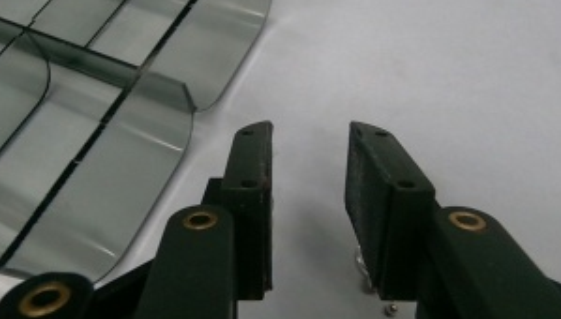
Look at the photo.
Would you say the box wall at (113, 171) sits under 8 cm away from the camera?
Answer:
No
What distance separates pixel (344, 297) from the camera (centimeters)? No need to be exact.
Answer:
11 cm
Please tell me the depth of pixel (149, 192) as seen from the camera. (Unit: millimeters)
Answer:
124 mm
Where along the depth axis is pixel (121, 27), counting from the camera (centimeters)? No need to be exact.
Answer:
16 cm
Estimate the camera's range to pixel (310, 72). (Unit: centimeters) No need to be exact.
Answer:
15 cm
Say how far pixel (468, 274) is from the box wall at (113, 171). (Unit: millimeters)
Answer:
81 mm
